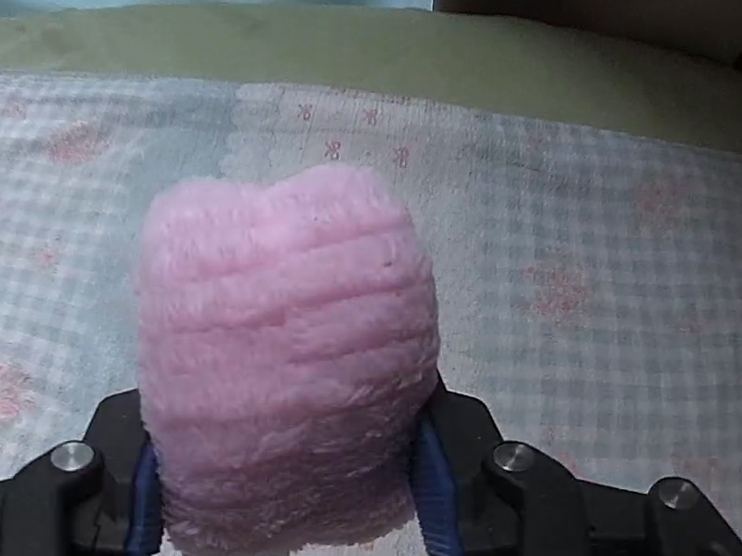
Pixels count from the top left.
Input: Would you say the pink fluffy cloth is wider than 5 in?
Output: Nope
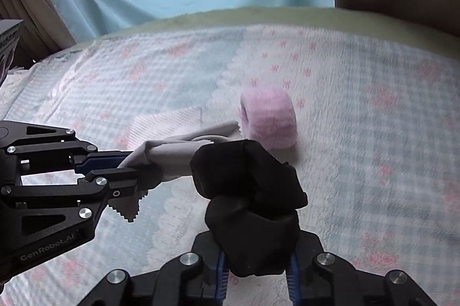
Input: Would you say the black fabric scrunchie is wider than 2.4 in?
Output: Nope
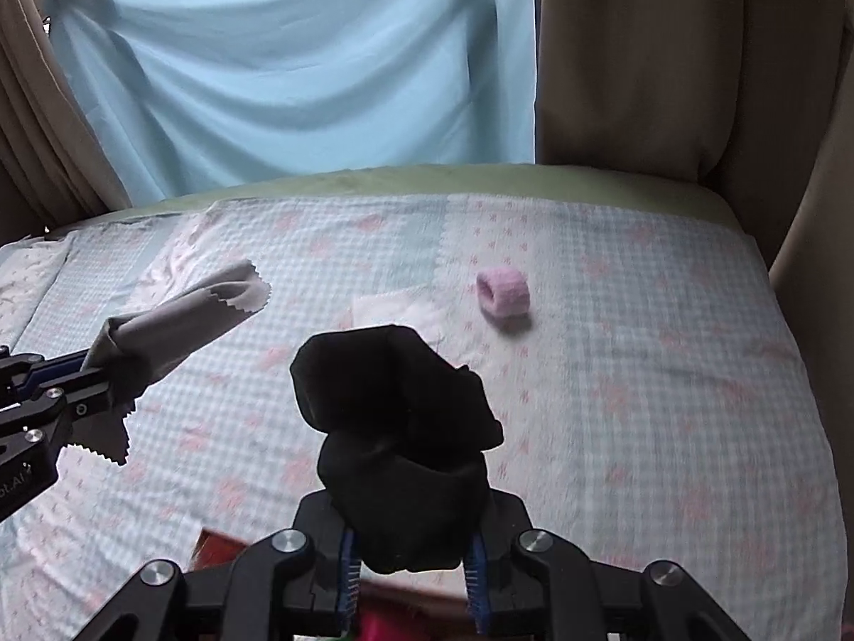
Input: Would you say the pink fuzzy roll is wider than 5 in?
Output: Nope
